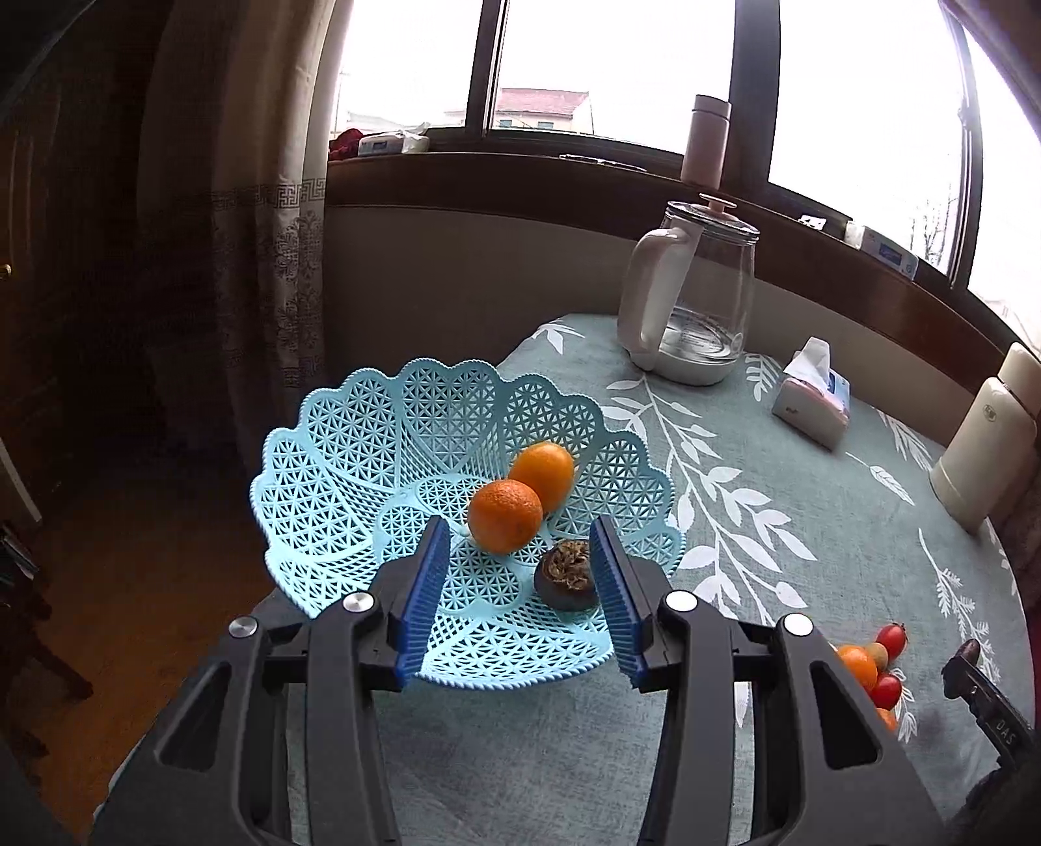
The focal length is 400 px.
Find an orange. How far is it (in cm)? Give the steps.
Pixel: (504, 515)
Edge pixels: (470, 532), (539, 498)
Size in pixels = √((539 - 470)² + (532 - 498)²) = 77 px
Real size ≈ 4.0 cm
Distance = focal length · real size / size in pixels = 400 · 4.0 / 77 = 20.8 cm
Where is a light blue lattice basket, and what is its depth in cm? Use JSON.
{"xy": [381, 453], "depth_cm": 25.0}
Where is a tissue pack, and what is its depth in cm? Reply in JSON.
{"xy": [811, 401], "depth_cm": 35.3}
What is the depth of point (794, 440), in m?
0.352
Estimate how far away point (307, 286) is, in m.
0.744
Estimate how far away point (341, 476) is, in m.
0.221
